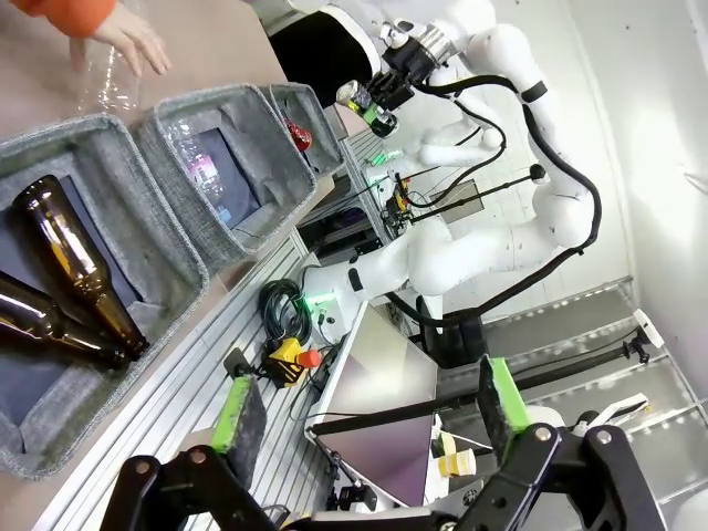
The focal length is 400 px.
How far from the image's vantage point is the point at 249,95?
622mm

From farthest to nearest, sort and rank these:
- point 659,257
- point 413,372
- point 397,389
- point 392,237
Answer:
point 659,257, point 392,237, point 413,372, point 397,389

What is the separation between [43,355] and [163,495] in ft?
0.96

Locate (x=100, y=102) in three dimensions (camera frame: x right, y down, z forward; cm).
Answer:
(-32.1, -21.4, 40.4)

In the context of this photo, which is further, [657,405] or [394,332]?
[657,405]

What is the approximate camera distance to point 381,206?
6.948ft

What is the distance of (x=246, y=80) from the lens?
2.599 feet

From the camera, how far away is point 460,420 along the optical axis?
2727 mm

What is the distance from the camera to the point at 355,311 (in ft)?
3.34

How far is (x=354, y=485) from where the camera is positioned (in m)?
0.79

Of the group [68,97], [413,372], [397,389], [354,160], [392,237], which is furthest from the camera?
[392,237]

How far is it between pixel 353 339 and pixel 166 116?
2.475 ft

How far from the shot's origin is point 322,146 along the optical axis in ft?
3.19

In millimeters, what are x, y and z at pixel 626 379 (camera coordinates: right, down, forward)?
(2142, 854, 2565)

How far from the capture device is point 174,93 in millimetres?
552

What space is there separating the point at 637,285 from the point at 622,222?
0.63 metres

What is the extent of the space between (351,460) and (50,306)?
27.92 inches

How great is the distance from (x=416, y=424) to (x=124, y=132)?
1.00m

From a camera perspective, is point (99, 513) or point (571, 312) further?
point (571, 312)

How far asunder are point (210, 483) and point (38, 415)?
0.29m

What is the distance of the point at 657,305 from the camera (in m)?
2.79

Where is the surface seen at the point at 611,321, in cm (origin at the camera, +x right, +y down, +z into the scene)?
(243.2, 47.3, 324.0)
